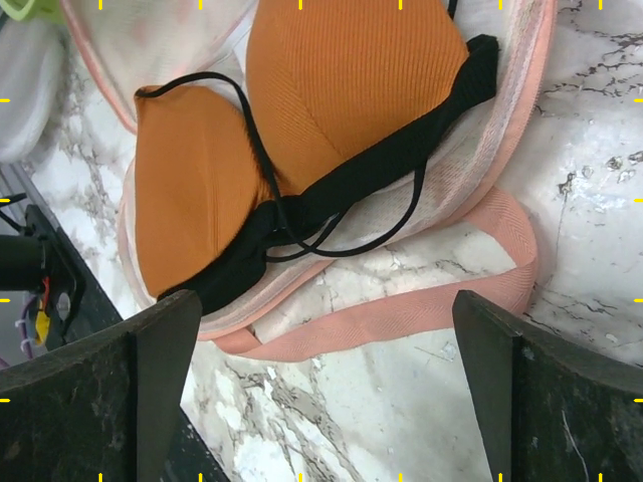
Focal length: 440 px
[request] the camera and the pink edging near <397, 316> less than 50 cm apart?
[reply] Yes
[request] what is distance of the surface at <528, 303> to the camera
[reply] Approx. 16.8 cm
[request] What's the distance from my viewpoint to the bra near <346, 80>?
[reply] Approx. 17.9 cm
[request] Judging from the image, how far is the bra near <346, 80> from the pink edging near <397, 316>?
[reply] Approx. 10.7 cm
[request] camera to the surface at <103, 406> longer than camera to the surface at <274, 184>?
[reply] No
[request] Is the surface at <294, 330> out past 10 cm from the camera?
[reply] Yes
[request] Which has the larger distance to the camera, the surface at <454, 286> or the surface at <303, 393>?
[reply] The surface at <303, 393>
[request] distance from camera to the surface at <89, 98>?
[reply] Approx. 47.7 cm
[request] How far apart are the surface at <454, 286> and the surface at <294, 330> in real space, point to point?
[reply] Approx. 9.8 cm
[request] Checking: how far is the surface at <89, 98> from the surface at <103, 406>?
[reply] Approx. 47.4 cm
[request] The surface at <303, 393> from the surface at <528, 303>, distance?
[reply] Approx. 13.4 cm
